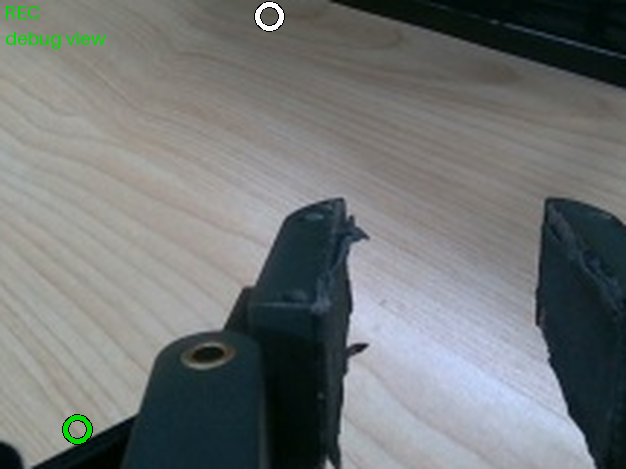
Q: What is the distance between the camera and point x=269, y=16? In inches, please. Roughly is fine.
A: 11
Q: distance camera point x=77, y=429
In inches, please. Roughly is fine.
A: 8
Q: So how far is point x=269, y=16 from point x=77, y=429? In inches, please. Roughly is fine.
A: 7
